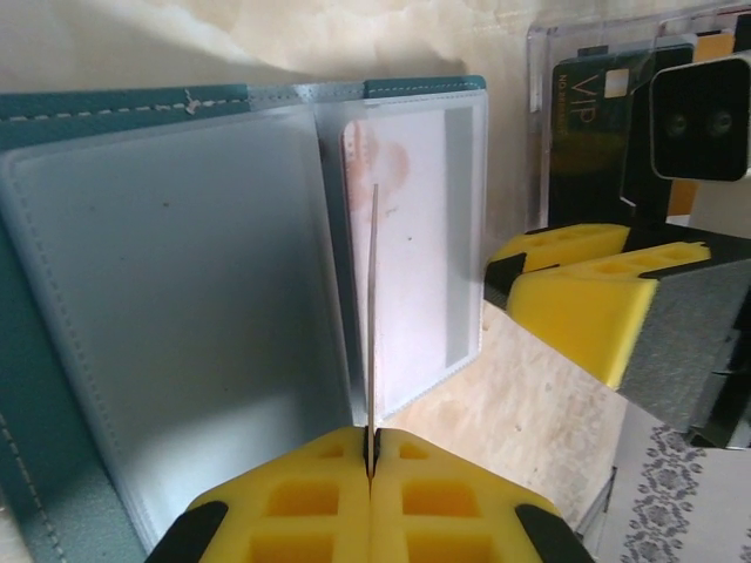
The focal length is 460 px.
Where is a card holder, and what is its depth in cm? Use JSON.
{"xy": [173, 243], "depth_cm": 8.3}
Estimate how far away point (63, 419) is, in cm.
7.6
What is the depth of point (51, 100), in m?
0.067
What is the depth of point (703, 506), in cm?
65.6
